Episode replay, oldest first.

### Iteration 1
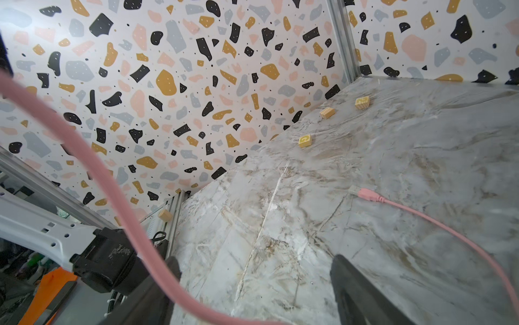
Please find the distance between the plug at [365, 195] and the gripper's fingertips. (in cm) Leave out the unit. 25.5

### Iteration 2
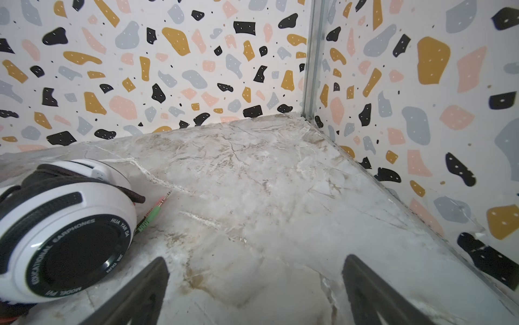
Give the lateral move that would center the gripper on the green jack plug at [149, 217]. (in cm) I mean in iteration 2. left 13.5
